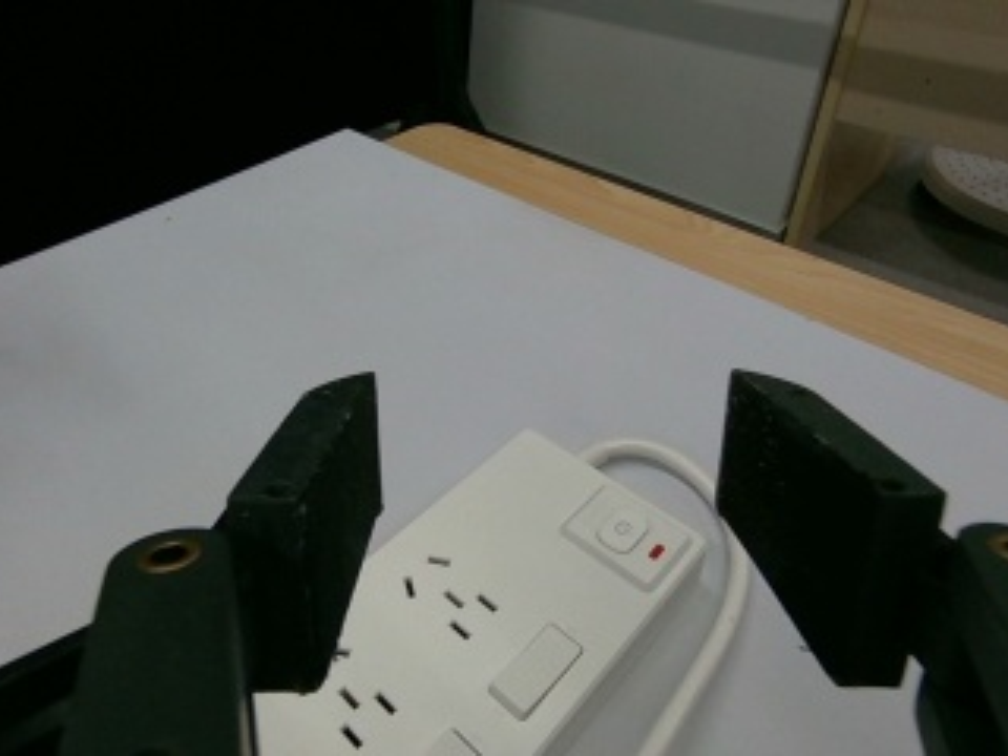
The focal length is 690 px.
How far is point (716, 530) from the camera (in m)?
0.268
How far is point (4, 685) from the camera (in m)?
0.062
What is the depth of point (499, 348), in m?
0.356
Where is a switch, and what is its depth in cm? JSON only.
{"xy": [521, 685], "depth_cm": 20.1}
